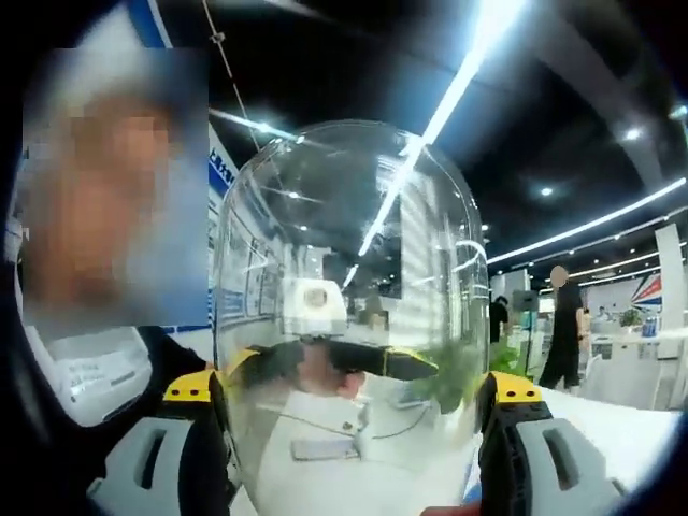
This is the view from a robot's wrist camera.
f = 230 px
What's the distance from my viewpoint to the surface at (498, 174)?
2.28m.

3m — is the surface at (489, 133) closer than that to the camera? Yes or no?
Yes.

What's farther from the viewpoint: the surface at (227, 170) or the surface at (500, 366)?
The surface at (227, 170).

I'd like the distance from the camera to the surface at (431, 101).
1.57m.

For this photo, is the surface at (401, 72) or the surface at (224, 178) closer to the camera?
The surface at (401, 72).

